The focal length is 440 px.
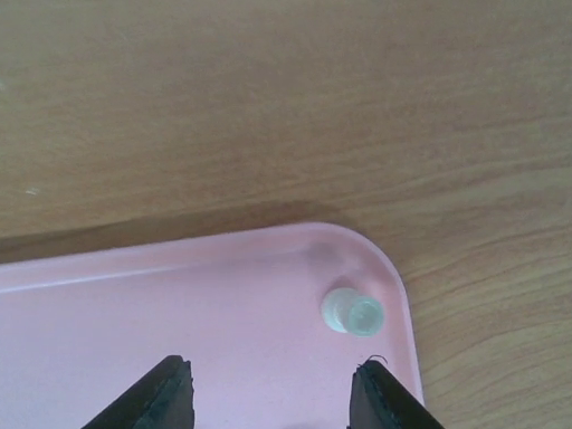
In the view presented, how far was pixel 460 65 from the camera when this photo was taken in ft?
0.627

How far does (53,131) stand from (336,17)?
0.126 m

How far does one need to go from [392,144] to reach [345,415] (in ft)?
0.357

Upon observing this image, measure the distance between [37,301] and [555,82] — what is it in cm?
23.1

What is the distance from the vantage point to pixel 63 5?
0.581 feet

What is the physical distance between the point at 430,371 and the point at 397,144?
3.64 inches

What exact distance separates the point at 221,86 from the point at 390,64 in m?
0.072

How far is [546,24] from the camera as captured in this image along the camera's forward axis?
19.8cm

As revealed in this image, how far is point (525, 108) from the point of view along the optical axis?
0.191 m

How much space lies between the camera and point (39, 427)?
0.153 m

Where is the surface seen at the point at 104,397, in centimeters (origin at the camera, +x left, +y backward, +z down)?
(6.7, -15.7, 6.8)

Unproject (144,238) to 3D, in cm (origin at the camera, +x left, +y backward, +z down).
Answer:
(5.5, -16.8, 0.9)

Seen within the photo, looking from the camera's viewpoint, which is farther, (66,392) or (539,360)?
(539,360)

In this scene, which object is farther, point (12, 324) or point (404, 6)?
point (404, 6)

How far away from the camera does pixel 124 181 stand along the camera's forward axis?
17.0cm

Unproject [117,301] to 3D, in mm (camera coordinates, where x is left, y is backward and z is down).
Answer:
(63, -162, 33)

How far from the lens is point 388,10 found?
0.191m

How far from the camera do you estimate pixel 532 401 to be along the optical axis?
0.176 metres

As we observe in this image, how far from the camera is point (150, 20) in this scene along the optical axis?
180mm

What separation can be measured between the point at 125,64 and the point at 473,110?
0.478 feet
